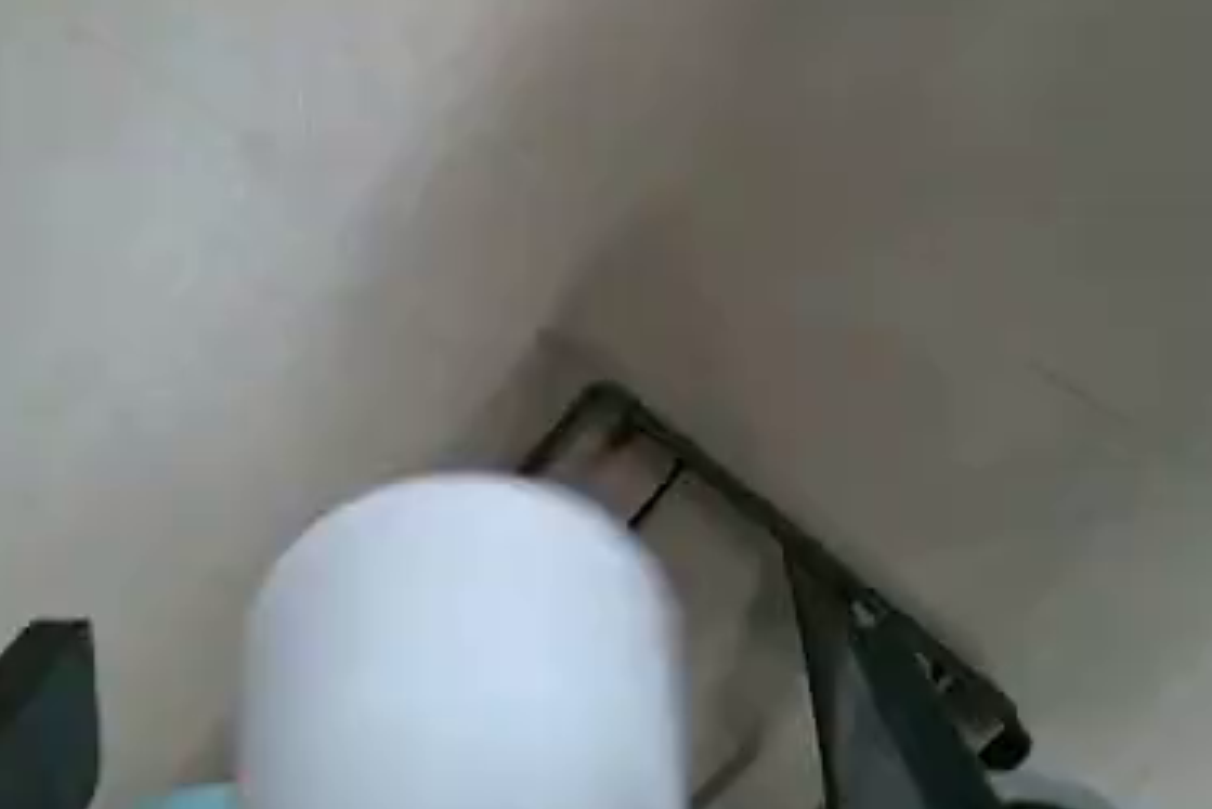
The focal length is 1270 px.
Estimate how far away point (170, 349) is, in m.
0.305
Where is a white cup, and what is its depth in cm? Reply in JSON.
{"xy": [459, 713], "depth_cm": 15.2}
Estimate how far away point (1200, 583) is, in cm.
29.2
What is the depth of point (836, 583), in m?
0.299
